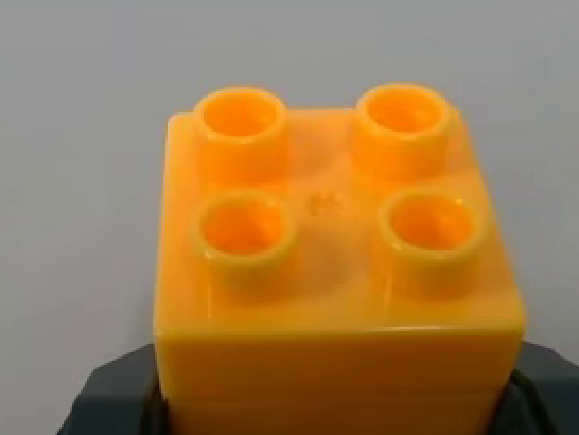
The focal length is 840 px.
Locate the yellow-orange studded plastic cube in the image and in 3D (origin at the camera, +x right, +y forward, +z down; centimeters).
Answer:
(336, 321), at (0.4, 7.2, 0.9)

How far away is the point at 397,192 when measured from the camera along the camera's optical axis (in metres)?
0.08

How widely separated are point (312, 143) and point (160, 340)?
0.098 feet

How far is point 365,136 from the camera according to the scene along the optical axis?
0.09 meters

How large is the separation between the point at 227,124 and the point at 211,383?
0.094 feet

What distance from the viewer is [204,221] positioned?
7.6 cm

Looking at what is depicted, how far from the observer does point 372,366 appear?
74 mm

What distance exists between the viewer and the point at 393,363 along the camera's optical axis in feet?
0.24

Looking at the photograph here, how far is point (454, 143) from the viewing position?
88mm

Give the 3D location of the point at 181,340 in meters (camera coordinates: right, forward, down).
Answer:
(-0.009, 0.071, 0.011)

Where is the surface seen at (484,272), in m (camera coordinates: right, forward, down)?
(0.017, 0.076, 0.005)

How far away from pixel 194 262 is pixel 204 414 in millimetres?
14

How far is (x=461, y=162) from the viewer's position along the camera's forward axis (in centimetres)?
8.5

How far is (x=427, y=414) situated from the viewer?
0.08 m

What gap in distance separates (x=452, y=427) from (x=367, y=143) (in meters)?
0.03
